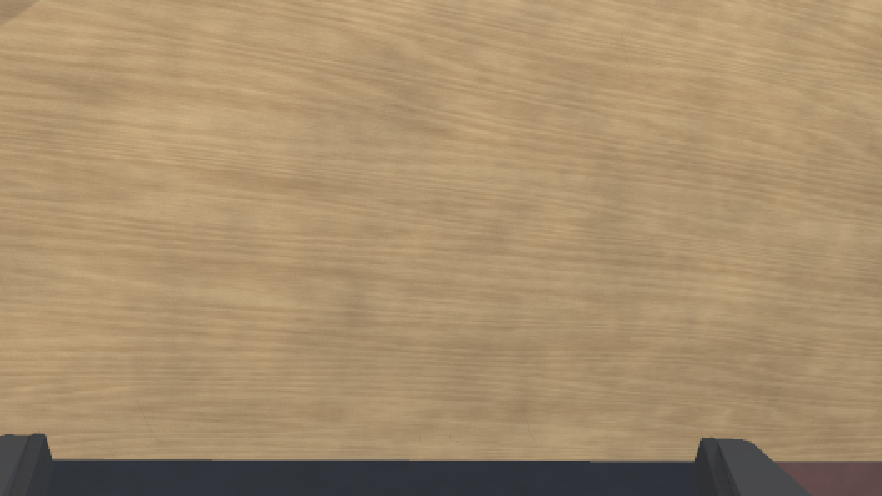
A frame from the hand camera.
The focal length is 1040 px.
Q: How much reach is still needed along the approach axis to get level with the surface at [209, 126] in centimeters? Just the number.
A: 34.7
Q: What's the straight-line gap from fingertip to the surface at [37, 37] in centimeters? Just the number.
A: 39.7
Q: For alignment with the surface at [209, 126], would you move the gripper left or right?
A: left
